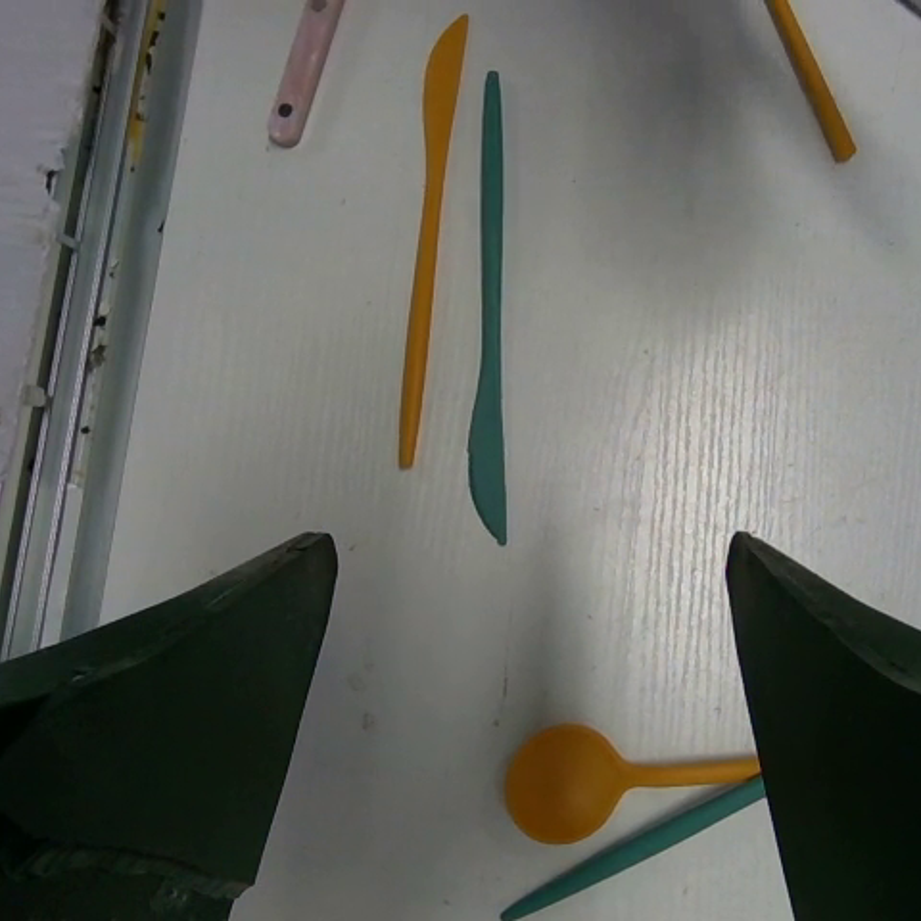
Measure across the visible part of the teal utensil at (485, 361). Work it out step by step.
Physical size: about 16.7 cm
Endpoints: (482, 118), (488, 528)
Size in pixels = sqrt((488 - 482)^2 + (528 - 118)^2) = 410 px
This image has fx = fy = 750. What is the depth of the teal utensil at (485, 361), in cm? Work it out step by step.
Distance = focal length * physical size / size in pixels = 750 * 16.7 / 410 = 30.5 cm
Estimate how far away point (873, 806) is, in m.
0.082
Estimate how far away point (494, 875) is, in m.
0.275
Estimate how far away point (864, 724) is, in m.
0.085
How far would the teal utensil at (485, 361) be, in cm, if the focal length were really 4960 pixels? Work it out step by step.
Distance = focal length * physical size / size in pixels = 4960 * 16.7 / 410 = 202.0 cm
